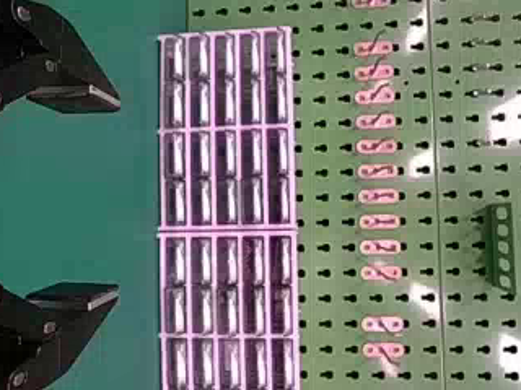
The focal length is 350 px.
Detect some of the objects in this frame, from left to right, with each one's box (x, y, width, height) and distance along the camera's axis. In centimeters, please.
- pink plastic grid tray: [160, 28, 136, 203], 56.3 cm
- pink plastic grid tray: [160, 231, 140, 159], 54.2 cm
- pink plastic link: [353, 41, 41, 16], 70.6 cm
- pink plastic link: [355, 65, 39, 16], 70.4 cm
- pink plastic link: [355, 83, 41, 23], 70.0 cm
- pink plastic link: [357, 114, 40, 16], 69.8 cm
- pink plastic link: [357, 140, 40, 14], 69.8 cm
- pink plastic link: [358, 188, 41, 17], 69.1 cm
- pink plastic link: [358, 164, 41, 16], 69.6 cm
- pink plastic link: [360, 240, 42, 15], 68.9 cm
- pink plastic link: [360, 214, 41, 15], 69.1 cm
- pink plastic link: [361, 317, 43, 18], 67.6 cm
- pink plastic link: [361, 265, 41, 16], 68.6 cm
- pink plastic link: [363, 343, 42, 18], 67.4 cm
- green terminal block: [485, 203, 33, 91], 64.7 cm

